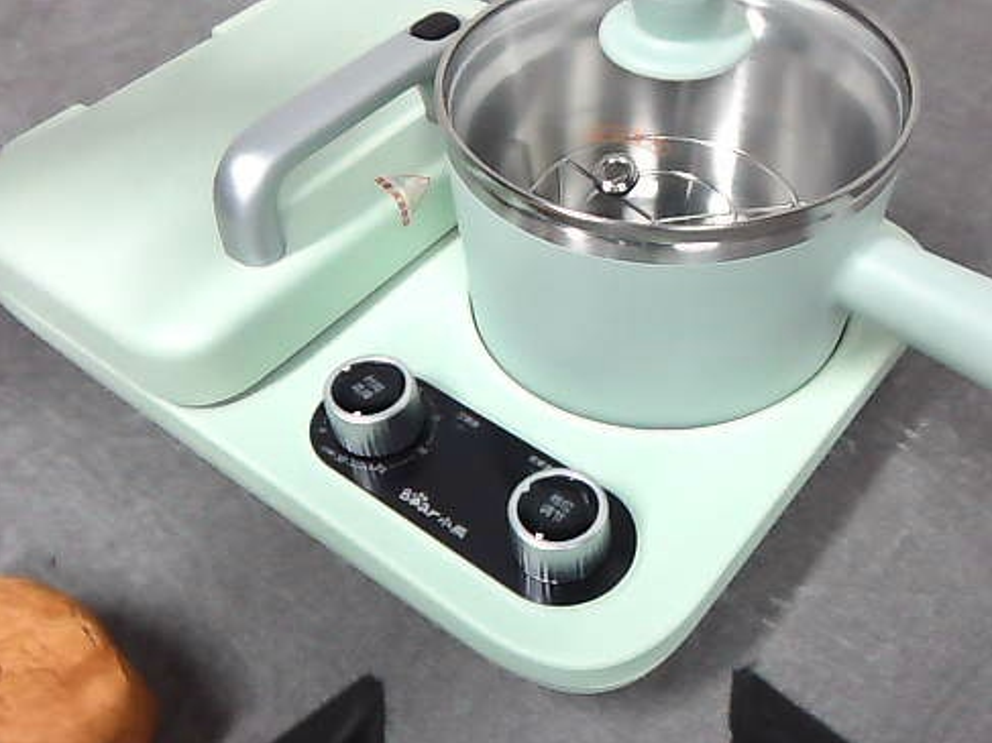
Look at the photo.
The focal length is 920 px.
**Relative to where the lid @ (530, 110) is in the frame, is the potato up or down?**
down

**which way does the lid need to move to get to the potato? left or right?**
left

